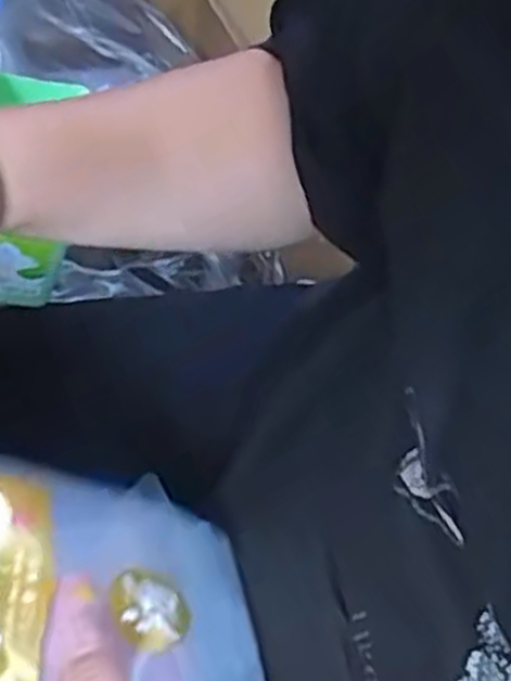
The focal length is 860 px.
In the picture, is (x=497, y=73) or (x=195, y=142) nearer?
(x=497, y=73)

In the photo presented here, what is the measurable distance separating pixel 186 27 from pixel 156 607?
2.376ft

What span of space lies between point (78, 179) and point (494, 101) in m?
0.17

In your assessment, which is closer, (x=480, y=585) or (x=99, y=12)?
(x=480, y=585)

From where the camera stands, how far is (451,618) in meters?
0.30

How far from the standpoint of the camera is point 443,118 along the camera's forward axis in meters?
0.30

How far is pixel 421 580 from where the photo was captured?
0.32 m

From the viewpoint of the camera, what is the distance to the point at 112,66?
834 mm

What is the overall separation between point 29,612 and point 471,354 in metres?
0.18

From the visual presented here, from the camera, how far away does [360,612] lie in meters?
0.33

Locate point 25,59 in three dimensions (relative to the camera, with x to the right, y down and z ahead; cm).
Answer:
(-24.4, -29.8, 87.2)

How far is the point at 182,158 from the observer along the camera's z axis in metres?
0.39

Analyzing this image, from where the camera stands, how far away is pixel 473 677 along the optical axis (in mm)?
293

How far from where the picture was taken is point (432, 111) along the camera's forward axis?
0.31 metres

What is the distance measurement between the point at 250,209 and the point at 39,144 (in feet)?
0.38

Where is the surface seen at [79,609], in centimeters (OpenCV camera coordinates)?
(-6.6, 9.9, 33.0)

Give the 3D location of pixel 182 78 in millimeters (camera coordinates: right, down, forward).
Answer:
(-35, -126, 401)

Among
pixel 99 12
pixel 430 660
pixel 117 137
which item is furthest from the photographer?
pixel 99 12

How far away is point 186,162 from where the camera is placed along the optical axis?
0.39 metres

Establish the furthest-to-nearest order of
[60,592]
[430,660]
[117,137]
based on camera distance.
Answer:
1. [117,137]
2. [60,592]
3. [430,660]

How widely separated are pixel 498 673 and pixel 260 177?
0.765 ft

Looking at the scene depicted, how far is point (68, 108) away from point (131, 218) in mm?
56

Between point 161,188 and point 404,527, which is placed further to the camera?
point 161,188
